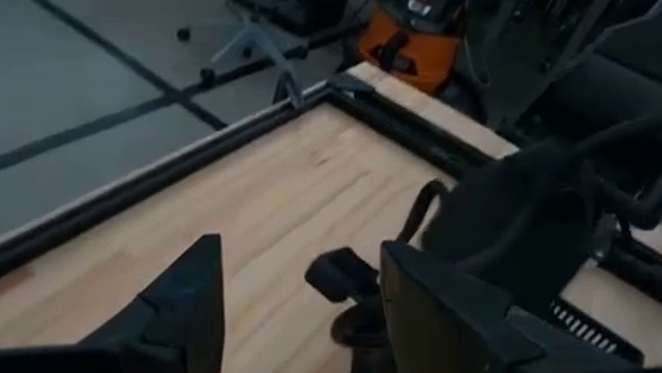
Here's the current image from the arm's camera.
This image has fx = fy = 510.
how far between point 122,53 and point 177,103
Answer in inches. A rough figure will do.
The distance is about 19 inches.
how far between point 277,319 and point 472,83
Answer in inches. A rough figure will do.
The distance is about 107 inches.
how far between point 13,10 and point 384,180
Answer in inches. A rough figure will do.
The distance is about 100 inches.
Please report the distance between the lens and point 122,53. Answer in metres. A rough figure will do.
Depth: 2.36 metres.
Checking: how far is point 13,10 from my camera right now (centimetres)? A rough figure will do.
238 centimetres from the camera.
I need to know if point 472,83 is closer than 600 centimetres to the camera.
yes
